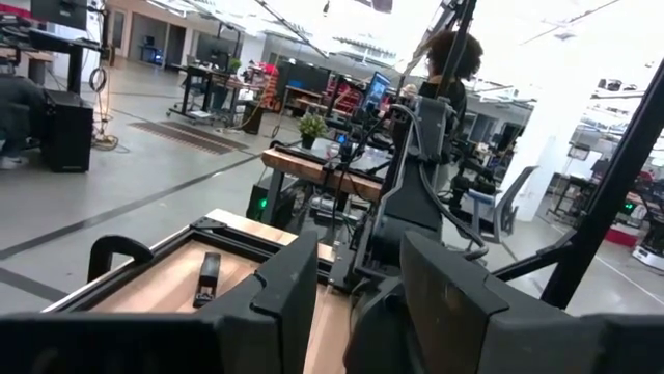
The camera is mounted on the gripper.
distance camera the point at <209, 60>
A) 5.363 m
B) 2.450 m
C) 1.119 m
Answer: A
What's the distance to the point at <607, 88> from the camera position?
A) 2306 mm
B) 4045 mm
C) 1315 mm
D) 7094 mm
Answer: B
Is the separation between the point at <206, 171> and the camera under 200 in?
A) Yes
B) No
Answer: A
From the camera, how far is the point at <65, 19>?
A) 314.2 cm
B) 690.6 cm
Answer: A
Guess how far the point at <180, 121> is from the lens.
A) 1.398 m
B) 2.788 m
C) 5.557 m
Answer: C
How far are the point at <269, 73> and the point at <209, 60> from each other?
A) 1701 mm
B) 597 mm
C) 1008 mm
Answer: C
